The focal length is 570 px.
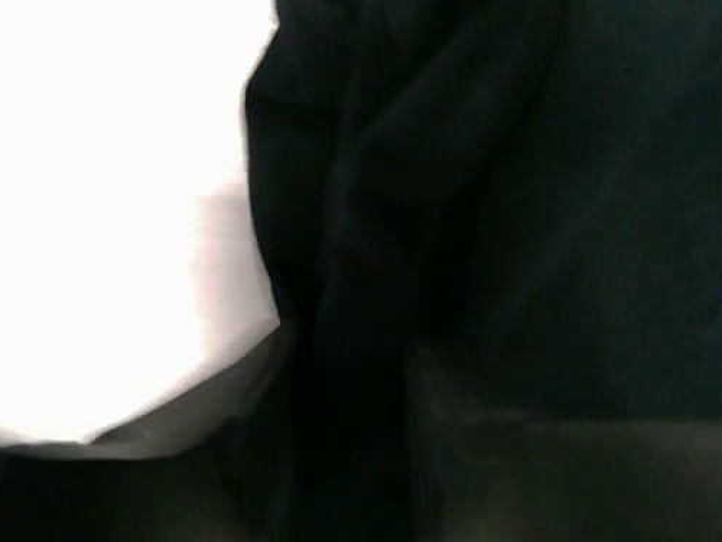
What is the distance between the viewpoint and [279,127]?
0.132 metres

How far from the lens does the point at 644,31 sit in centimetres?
11.5

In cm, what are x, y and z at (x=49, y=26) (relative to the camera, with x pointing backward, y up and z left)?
(-12.2, 5.3, 6.7)

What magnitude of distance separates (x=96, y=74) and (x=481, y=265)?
97 millimetres

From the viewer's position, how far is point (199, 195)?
0.453ft

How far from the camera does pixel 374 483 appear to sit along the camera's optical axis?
138 millimetres

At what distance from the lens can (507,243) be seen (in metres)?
0.129

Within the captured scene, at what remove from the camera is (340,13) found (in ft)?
0.398

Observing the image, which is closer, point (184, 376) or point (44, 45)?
point (44, 45)

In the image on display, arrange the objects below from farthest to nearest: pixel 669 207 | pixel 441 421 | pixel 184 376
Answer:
1. pixel 184 376
2. pixel 669 207
3. pixel 441 421

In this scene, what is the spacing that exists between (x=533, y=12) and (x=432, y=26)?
0.068 feet

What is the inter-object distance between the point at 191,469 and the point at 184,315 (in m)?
0.073

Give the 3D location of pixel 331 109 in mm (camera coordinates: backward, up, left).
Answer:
(-130, 37, 7)

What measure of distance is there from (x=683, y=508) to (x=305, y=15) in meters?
0.116

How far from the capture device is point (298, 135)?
132 millimetres

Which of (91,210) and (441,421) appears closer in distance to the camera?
(441,421)

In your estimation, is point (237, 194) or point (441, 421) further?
point (237, 194)

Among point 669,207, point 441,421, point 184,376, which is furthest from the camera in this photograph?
point 184,376

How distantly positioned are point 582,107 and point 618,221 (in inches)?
1.01

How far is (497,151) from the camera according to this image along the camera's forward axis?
127 mm

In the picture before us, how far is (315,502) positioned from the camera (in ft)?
0.457

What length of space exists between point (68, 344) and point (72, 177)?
0.047 metres

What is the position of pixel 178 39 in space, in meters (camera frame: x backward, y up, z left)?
(-0.124, 0.050, 0.040)
